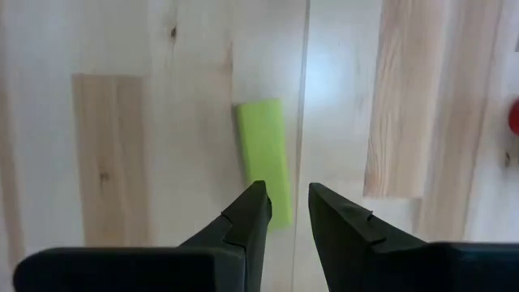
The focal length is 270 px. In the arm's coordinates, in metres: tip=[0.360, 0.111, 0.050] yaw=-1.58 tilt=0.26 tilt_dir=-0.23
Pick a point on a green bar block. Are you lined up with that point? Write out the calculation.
Green bar block: pixel (263, 158)
Where the gripper would land: (278, 170)
Error right in the image ≈ -0.008 m
Error up in the image ≈ 0.007 m
Image right, in the arm's axes = (cos(yaw), sin(yaw)) = (cos(-1.58), sin(-1.58)) = (-0.009, -1.000)
Image up, in the arm's axes = (-sin(yaw), cos(yaw)) = (1.000, -0.009)
Move = error right * image right + error up * image up = -0.008 * (-0.009, -1.000) + 0.007 * (1.000, -0.009) = (0.007, 0.008) m
Target = tip + move = (0.360, 0.111) + (0.007, 0.008) = (0.367, 0.119) m
Length of the move = sqrt(0.007^2 + 0.008^2) = 0.011 m
Lined up (within 0.02 m)? 0.011 < 0.02, so yes
